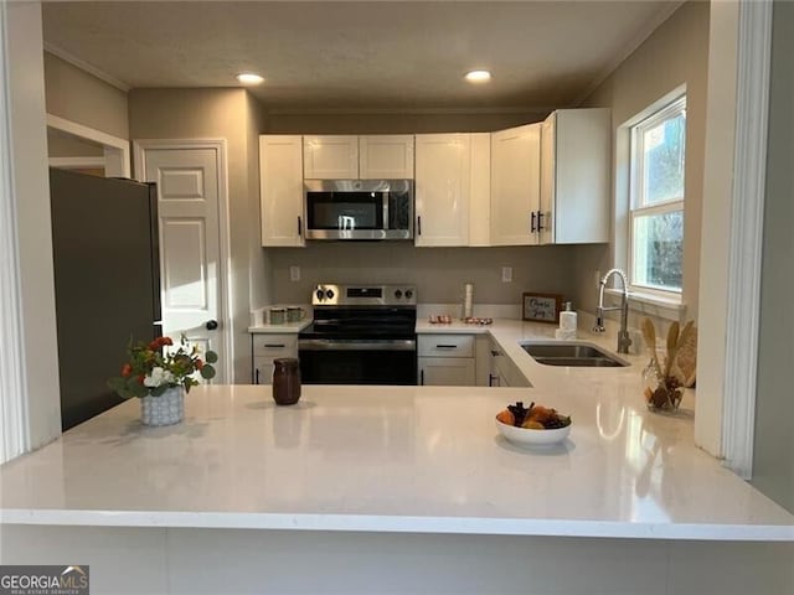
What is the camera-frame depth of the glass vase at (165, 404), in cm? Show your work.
Opposite edges: (140, 406), (185, 406)
Actual size across the view: about 12.1 cm
Apparent size = 185 - 140 = 45 px
Focal length: about 540 px
Distance from the camera = focal length * actual size / apparent size = 540 * 12.1 / 45 = 145.2 cm
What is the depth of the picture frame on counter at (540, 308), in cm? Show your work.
Opposite edges: (521, 307), (562, 307)
Actual size across the view: about 28.9 cm
Apparent size = 562 - 521 = 41 px
Distance from the camera = focal length * actual size / apparent size = 540 * 28.9 / 41 = 380.6 cm
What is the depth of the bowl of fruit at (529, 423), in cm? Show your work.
Opposite edges: (495, 420), (571, 427)
Actual size across the view: about 18.2 cm
Apparent size = sqrt((571 - 495)^2 + (427 - 420)^2) = 76 px
Distance from the camera = focal length * actual size / apparent size = 540 * 18.2 / 76 = 129.3 cm
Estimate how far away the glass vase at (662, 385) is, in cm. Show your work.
Opposite edges: (653, 360), (654, 410)
Actual size across the view: about 14.8 cm
Apparent size = sqrt((654 - 653)^2 + (410 - 360)^2) = 50 px
Distance from the camera = focal length * actual size / apparent size = 540 * 14.8 / 50 = 159.8 cm
